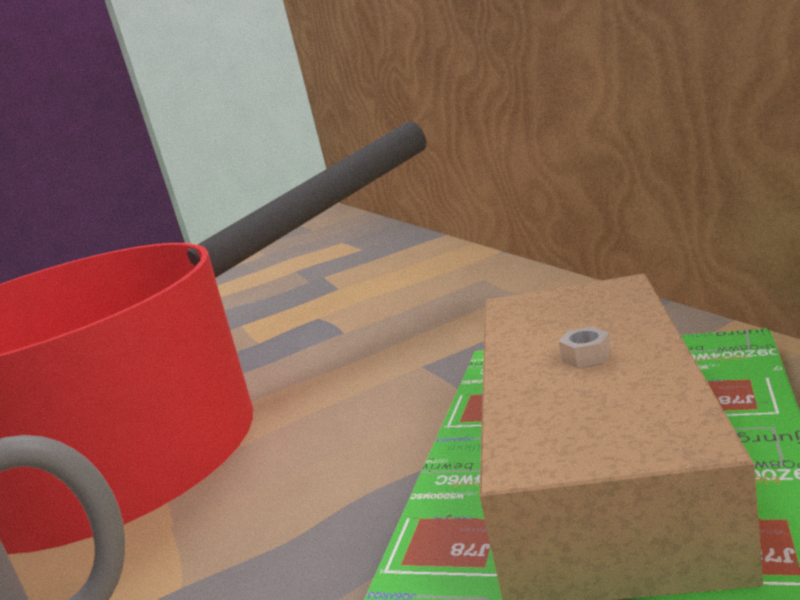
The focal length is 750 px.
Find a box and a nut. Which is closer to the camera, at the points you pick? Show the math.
Box: at (608, 455), depth ≈ 21.9 cm
Nut: at (585, 347), depth ≈ 27.1 cm
Compare the depths: 21.9 < 27.1
Answer: box
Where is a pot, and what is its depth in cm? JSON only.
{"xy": [143, 359], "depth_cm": 34.0}
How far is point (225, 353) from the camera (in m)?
0.393
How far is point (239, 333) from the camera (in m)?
0.563
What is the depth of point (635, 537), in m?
0.215
